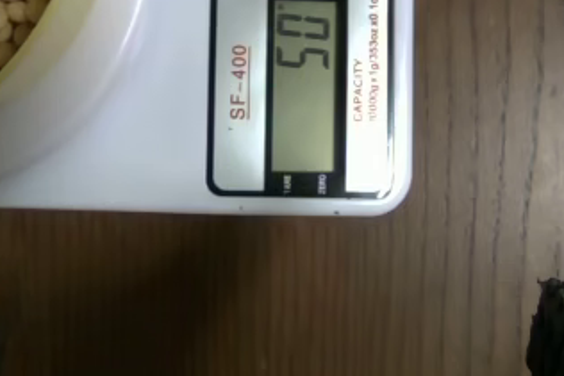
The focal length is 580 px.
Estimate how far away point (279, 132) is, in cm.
17.4
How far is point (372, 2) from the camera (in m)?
0.178
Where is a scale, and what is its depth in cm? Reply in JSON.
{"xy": [220, 104], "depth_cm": 17.4}
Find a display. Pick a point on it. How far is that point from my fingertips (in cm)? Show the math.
Where the fingertips would meet: pixel (257, 325), depth ≈ 9.5 cm
Display: pixel (304, 18), depth ≈ 17.7 cm
Ahead = object depth - fingertip depth = 17.7 - 9.5 = 8.2 cm
Right of the fingertips ≈ 1.3 cm
Down from the fingertips ≈ -6.5 cm
Total distance = √(ahead² + right² + down²) = √(8.2² + 1.3² + (-6.5)²) = 10.5 cm
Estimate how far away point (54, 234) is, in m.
0.197
